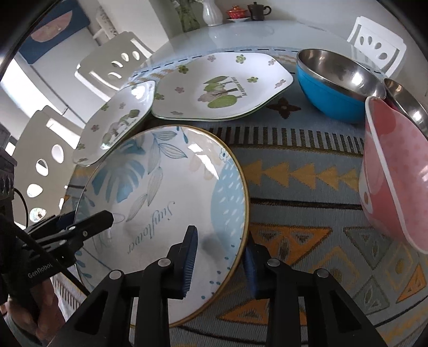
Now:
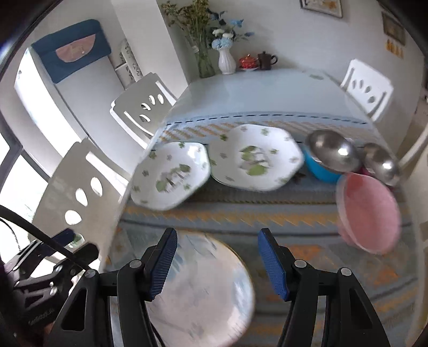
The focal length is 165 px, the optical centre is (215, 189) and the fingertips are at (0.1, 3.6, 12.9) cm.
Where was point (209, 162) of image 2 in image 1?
[154, 96]
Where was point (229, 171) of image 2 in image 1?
[182, 105]
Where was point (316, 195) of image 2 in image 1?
[319, 137]
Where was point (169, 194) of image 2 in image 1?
[110, 146]
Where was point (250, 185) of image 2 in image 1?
[207, 118]
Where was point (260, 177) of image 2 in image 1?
[227, 107]
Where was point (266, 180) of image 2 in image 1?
[234, 110]
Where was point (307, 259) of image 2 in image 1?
[303, 249]
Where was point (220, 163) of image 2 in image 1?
[171, 97]
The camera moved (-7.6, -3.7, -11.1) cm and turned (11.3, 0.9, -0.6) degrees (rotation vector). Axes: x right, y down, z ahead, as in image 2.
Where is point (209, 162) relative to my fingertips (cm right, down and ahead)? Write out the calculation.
Match in image 1: (154, 96)
Lens distortion: too large to triangulate
Depth by eye ≈ 32.6 cm
Right of the camera = (x − centre x) × depth ÷ focal length = (209 − 215) × 32.6 ÷ 165 = -1.2 cm
Down from the camera = (y − centre y) × depth ÷ focal length = (162 − 189) × 32.6 ÷ 165 = -5.3 cm
Offset = (right, down, depth) − fingertips = (-1.2, -5.3, 32.6) − (0.1, 3.6, 12.9) = (-1.3, -8.9, 19.7) cm
Between the fingers? no
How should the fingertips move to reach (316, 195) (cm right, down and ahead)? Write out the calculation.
Match in image 1: (319, 137)
Lens distortion: too large to triangulate
Depth by eye ≈ 26.9 cm
Right of the camera ≈ 18.9 cm
Down from the camera ≈ 1.2 cm
Offset = (right, down, depth) − fingertips = (18.9, 1.2, 26.9) − (0.1, 3.6, 12.9) = (18.8, -2.4, 14.0) cm
Between the fingers? no
